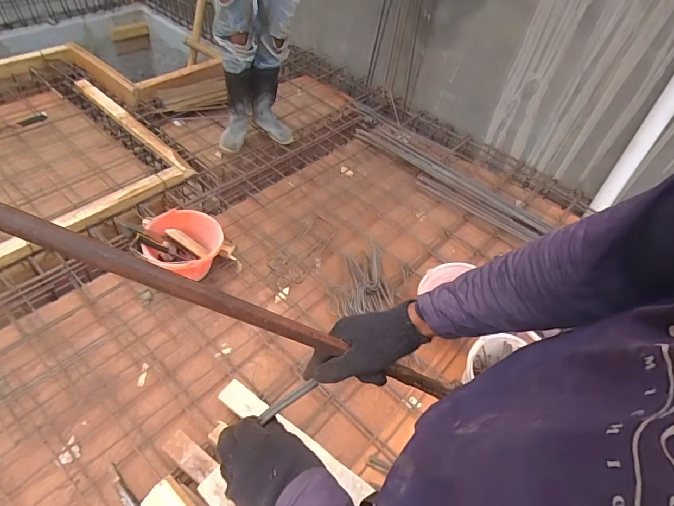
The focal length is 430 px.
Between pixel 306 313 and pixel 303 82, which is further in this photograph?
pixel 303 82

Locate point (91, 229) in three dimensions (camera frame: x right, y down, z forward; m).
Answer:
(-0.963, -0.091, 1.674)

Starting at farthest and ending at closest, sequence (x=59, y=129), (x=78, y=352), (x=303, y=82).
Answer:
(x=303, y=82), (x=59, y=129), (x=78, y=352)

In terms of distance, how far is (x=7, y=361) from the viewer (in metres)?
1.335

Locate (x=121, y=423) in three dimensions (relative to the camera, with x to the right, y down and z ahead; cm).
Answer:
(-61.8, 48.9, 123.1)

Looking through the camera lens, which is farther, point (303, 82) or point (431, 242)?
point (303, 82)

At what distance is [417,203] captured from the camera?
6.560 feet

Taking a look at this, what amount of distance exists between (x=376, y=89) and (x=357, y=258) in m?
1.346

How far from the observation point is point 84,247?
1.170 feet

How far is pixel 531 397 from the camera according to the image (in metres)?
0.331

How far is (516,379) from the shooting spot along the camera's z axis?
1.257ft

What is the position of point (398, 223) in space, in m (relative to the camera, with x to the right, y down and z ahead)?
(0.273, -0.129, 1.882)

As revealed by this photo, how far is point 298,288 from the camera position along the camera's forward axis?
5.194ft

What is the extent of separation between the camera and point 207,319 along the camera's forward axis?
146.9 cm

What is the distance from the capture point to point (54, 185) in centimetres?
185.2

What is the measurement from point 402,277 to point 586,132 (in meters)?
1.287

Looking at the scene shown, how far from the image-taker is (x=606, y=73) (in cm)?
196.2

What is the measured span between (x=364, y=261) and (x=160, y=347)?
782 millimetres

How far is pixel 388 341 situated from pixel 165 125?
216.6cm

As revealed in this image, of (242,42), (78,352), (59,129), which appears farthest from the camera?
(59,129)

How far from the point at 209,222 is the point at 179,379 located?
552 mm

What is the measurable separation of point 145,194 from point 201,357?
2.568ft

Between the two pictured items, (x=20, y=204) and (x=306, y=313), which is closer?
(x=306, y=313)
